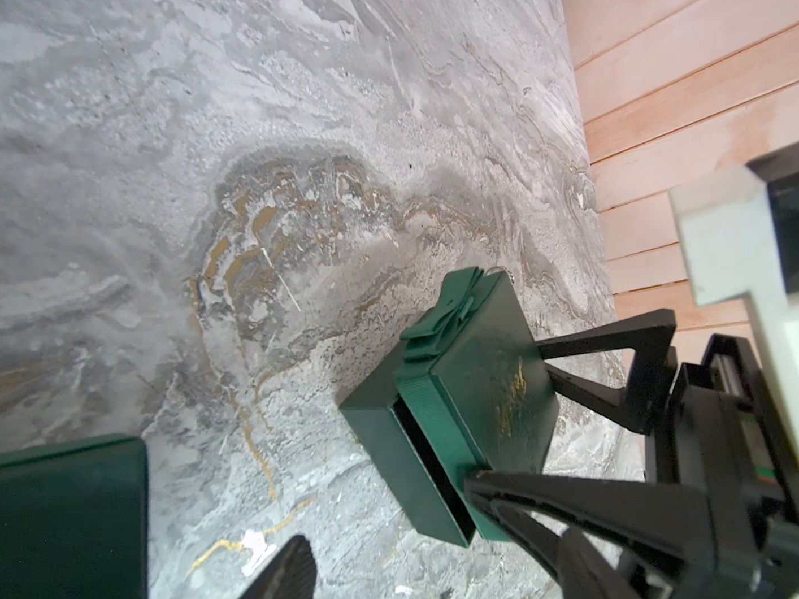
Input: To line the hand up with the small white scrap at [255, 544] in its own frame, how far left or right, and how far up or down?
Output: 2.5in to the left, then 1.4in down
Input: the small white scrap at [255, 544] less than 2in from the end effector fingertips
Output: no
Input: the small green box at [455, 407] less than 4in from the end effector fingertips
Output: yes
